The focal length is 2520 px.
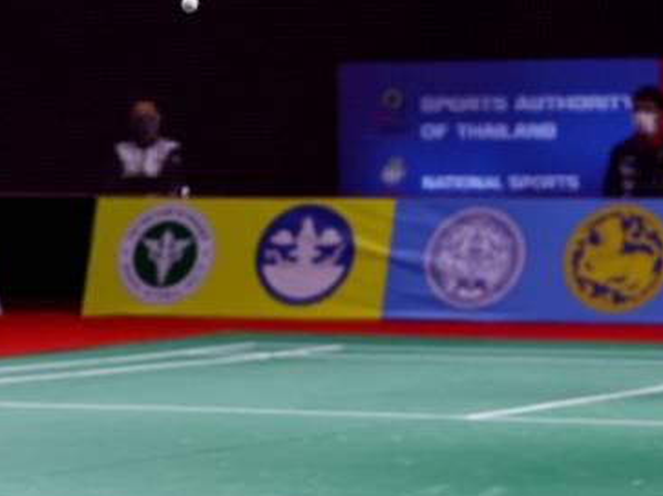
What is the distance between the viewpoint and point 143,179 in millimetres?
19992

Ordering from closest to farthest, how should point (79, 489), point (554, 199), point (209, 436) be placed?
point (79, 489)
point (209, 436)
point (554, 199)

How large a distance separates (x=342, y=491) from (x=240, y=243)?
409 inches

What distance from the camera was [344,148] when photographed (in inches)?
866

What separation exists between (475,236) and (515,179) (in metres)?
2.35

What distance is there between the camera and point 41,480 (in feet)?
31.6

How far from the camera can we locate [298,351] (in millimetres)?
16644

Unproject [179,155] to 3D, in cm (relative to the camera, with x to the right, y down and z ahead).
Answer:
(-122, -74, 2027)

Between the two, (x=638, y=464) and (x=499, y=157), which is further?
(x=499, y=157)

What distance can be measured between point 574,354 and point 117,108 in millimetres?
6184

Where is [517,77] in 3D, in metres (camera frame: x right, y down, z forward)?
(1.56, -1.43, 21.23)

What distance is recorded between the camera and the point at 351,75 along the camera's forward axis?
22.0 metres

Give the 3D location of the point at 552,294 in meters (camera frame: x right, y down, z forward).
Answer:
(1.63, 0.34, 18.72)

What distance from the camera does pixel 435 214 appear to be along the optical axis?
19.1m

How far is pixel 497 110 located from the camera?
21.4 metres

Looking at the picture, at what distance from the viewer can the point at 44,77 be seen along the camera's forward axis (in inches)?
761

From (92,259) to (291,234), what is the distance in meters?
1.80

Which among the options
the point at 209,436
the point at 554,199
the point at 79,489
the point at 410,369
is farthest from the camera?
the point at 554,199

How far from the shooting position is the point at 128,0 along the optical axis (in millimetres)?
20950

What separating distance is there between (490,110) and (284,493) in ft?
40.9

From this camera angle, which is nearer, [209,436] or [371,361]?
[209,436]

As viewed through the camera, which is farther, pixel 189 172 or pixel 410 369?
pixel 189 172

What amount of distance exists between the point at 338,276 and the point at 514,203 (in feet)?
4.90
